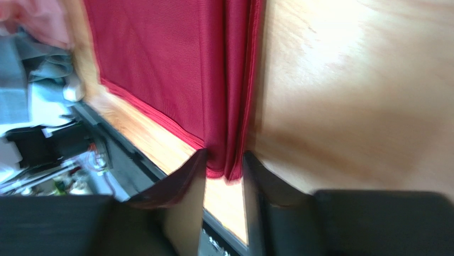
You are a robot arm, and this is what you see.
Which way, and how far, should the hand shift sideways to be centered on the napkin at 160,69? (in cm) 5.4 cm left
How far does the TCP still need to travel forward to reach the level of the napkin at 160,69? (in cm) 7.9 cm
